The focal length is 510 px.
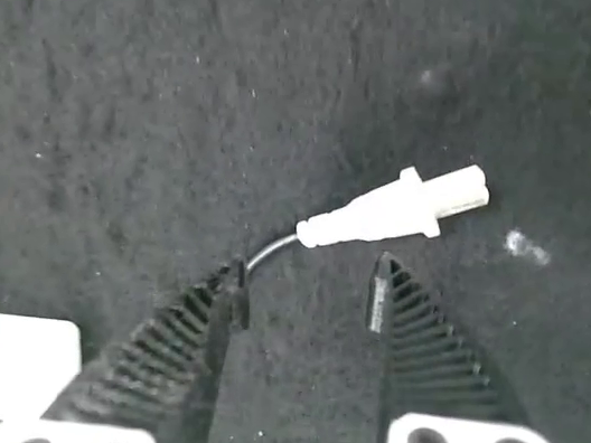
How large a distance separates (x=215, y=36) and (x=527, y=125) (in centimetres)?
9.2

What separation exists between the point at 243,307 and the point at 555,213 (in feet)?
0.312

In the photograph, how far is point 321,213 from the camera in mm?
156

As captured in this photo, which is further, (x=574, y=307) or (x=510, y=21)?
(x=574, y=307)

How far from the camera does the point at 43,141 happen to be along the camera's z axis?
15.7 cm

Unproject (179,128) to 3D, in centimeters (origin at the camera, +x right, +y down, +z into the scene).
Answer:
(-3.5, -2.8, 15.2)

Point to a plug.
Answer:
(396, 208)

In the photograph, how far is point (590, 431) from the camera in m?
0.168

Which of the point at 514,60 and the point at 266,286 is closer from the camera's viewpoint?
the point at 514,60

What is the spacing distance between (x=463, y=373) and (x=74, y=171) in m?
0.127

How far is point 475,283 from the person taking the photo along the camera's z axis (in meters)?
0.158

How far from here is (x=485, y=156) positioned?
14.7 cm

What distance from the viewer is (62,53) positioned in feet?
0.488

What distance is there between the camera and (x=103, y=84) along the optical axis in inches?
5.93

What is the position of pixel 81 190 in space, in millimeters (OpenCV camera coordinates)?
(-68, -10, 160)

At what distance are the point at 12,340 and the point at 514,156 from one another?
170 mm

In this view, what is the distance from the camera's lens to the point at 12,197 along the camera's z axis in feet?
0.534

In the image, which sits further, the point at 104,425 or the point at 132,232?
the point at 132,232
